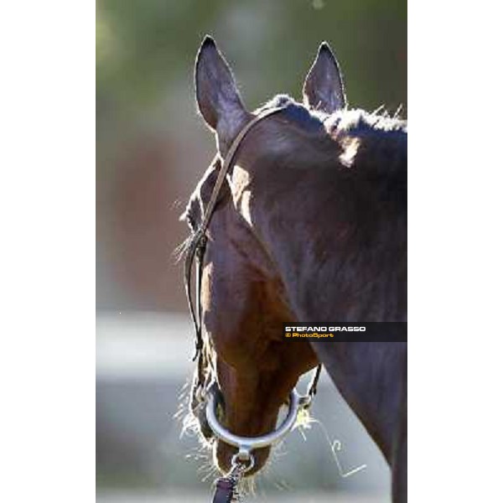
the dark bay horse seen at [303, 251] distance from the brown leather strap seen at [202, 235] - 34 centimetres.
